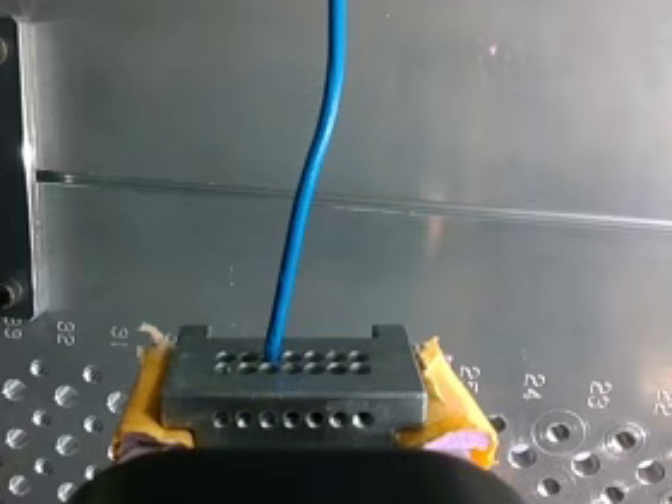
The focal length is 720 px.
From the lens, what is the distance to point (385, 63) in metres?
0.216

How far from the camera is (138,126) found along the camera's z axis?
0.748 ft

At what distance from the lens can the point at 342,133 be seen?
22.2 cm

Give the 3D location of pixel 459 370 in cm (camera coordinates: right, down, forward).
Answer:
(4.0, 3.9, 23.9)

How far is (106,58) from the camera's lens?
8.81 inches

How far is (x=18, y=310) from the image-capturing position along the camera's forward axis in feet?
0.798

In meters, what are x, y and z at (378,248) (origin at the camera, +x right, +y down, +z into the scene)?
(0.013, -0.001, 0.231)

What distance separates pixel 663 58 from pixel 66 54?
176mm

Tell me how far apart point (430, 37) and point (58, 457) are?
197 millimetres

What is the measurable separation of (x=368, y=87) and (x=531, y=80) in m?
0.046

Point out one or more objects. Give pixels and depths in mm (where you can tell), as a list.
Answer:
- thin blue cable [308,178]
- perforated table [534,260]: 227 mm

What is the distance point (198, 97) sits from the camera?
224mm

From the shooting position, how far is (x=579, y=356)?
233 mm

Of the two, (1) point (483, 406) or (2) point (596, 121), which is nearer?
(2) point (596, 121)

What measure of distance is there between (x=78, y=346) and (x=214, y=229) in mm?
68

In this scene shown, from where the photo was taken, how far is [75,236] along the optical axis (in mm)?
240
